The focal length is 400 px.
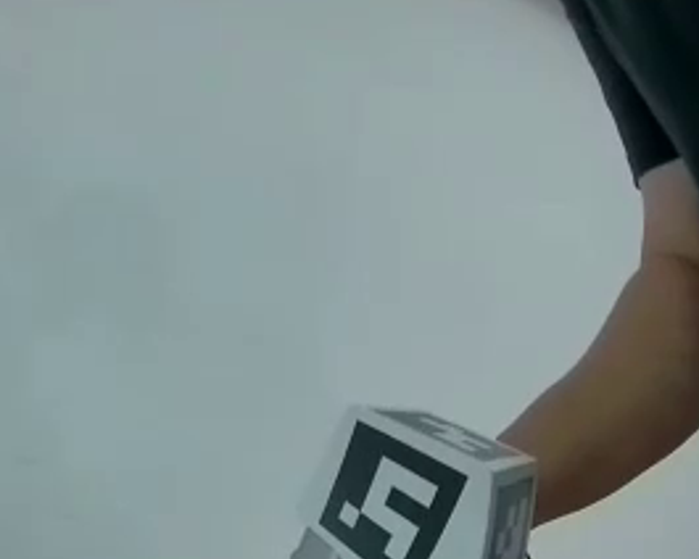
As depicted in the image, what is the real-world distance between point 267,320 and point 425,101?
2.418 feet

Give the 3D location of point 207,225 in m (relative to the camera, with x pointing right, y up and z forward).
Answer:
(-0.254, 0.109, 0.729)

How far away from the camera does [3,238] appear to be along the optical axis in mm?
532

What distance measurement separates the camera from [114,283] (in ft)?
2.016

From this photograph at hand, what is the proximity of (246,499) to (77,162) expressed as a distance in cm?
71.1

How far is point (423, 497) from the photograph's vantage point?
13.8 cm

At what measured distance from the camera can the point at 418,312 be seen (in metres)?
0.916

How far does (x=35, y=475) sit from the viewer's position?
0.453 m

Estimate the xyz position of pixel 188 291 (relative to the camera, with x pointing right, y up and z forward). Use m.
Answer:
(-0.277, -0.013, 0.678)

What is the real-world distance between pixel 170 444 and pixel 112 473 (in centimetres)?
11.5

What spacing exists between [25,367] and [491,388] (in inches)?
39.12

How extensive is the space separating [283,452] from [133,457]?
0.273 metres

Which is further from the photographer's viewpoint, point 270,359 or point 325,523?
point 270,359

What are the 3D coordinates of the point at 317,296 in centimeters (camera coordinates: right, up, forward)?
(-5.9, -3.2, 80.5)

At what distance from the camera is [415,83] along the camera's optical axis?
1115 millimetres

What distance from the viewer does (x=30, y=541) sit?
0.412 m

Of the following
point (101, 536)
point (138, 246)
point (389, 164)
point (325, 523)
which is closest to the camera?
point (325, 523)

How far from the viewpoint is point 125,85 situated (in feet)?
2.399

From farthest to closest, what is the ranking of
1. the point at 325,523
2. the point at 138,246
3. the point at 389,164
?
the point at 389,164 > the point at 138,246 > the point at 325,523

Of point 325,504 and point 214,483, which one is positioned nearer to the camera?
point 325,504

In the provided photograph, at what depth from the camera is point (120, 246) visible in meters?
0.636

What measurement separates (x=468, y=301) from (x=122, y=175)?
78.6 cm
